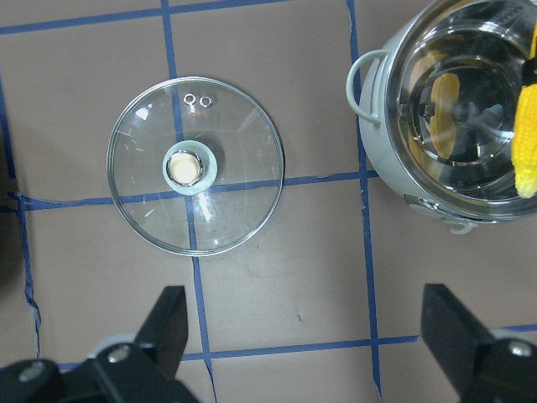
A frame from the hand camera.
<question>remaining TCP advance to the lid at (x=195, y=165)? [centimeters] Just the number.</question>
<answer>31.0</answer>
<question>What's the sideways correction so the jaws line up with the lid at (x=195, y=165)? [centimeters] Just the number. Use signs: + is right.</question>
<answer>-11.3</answer>
